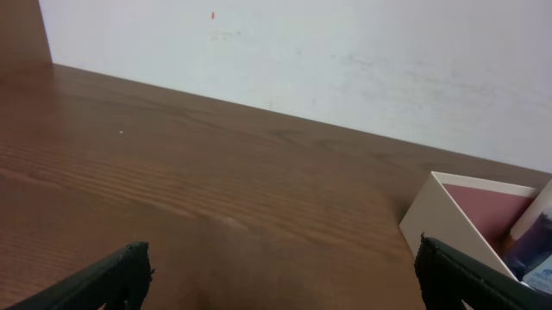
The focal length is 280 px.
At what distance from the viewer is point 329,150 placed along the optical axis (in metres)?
0.521

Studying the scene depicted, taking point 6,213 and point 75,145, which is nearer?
point 6,213

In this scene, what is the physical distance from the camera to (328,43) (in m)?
0.541

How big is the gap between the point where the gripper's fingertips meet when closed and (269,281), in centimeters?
19.4

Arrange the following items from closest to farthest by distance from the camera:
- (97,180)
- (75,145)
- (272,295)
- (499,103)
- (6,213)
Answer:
(272,295)
(6,213)
(97,180)
(75,145)
(499,103)

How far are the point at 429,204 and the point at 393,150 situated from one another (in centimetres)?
27.9

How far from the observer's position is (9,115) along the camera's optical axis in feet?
1.393

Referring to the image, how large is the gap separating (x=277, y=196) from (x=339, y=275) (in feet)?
0.431

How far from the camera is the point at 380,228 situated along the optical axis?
363 millimetres

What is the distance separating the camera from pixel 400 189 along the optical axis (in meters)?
0.454

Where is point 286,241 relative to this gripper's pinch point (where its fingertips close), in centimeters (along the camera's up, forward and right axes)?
(-6.3, 22.0, 1.0)

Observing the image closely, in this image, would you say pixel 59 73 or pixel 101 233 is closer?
pixel 101 233

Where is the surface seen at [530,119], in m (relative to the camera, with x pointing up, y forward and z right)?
(0.076, 0.576, 0.522)

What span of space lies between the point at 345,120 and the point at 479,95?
0.268 m

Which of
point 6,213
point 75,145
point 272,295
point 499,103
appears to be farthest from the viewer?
point 499,103

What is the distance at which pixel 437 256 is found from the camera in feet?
0.260

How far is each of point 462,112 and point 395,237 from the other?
0.383 metres

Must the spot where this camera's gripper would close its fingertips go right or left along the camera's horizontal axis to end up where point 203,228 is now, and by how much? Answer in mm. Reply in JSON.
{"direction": "left", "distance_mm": 81}

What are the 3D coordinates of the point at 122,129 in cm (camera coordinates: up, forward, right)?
(4.2, 45.1, -25.2)

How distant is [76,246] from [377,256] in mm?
312

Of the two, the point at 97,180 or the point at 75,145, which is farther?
the point at 75,145

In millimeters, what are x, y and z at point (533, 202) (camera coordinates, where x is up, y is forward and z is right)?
(-57, 337, 309)

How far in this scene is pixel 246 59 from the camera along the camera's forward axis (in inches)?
22.60

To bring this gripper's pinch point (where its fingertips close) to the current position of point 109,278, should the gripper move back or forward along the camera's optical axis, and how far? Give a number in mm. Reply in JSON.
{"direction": "back", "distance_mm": 18}

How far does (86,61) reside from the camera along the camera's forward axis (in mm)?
617

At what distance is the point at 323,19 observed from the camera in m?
0.519

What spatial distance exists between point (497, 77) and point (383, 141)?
0.798ft
